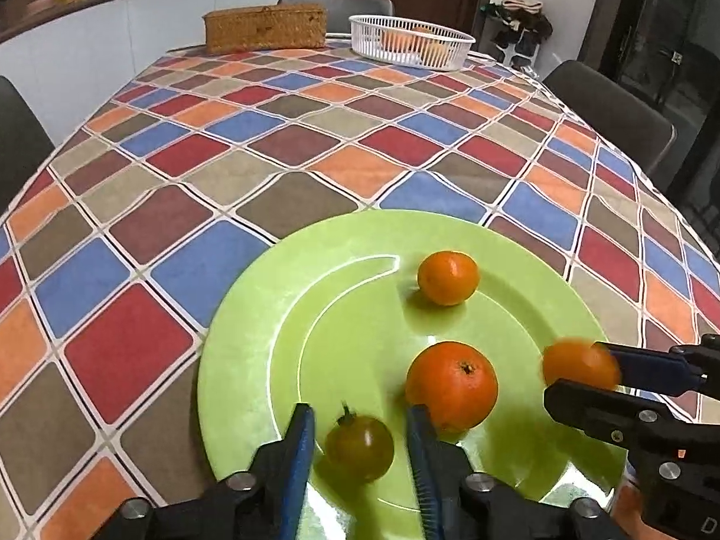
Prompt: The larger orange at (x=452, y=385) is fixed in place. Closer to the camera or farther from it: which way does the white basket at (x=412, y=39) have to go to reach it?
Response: closer

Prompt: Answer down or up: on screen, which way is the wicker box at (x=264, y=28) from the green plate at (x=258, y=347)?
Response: up

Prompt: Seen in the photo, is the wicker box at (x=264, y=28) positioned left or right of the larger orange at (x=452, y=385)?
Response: left

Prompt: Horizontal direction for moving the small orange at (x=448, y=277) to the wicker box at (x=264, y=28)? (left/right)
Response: left

